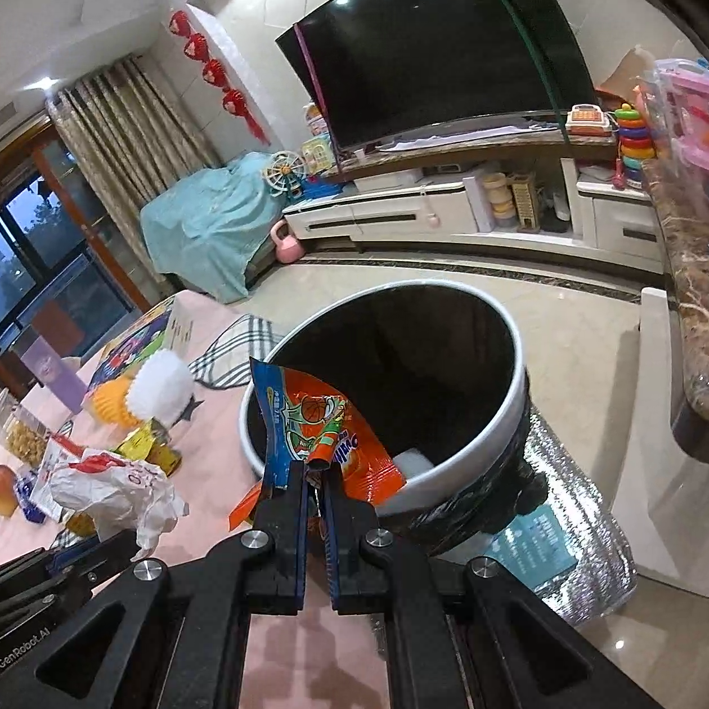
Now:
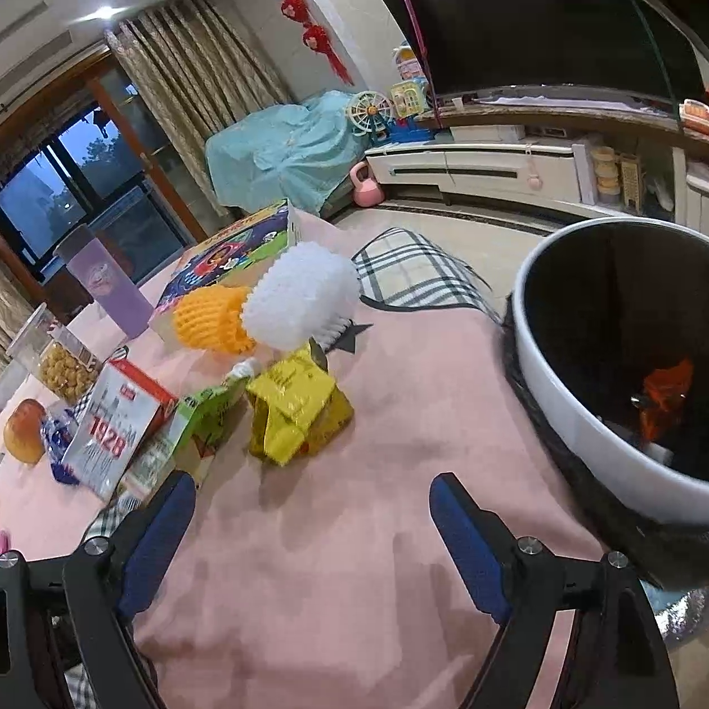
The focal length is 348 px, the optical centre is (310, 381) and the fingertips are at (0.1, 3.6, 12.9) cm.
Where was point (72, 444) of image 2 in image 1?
[34, 490]
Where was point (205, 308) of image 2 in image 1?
[109, 396]
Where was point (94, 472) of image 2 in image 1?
[49, 505]
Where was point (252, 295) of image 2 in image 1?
[130, 390]
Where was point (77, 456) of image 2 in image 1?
[38, 496]
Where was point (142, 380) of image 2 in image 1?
[72, 447]
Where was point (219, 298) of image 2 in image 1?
[117, 389]
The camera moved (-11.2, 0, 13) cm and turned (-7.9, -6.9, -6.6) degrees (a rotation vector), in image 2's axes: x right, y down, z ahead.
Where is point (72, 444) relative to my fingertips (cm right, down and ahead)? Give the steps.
Same point in image 1: (34, 490)
Lens distortion: too large to triangulate
Depth by eye ≈ 18.8 cm
Right of the camera ≈ -15.7 cm
Down from the camera ≈ 4.1 cm
Offset = (right, down, depth) - fingertips = (-15.7, 4.1, 18.8) - (0.1, 3.6, 12.9) = (-15.8, 0.5, 5.9) cm
Between the fingers? no
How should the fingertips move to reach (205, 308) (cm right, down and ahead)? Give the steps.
Same point in image 1: (109, 396)
Lens distortion: too large to triangulate
Depth by eye ≈ 27.3 cm
Right of the camera ≈ -8.6 cm
Down from the camera ≈ -6.1 cm
Offset = (right, down, depth) - fingertips = (-8.6, -6.1, 27.3) - (0.1, 3.6, 12.9) = (-8.7, -9.7, 14.4) cm
Between the fingers? no
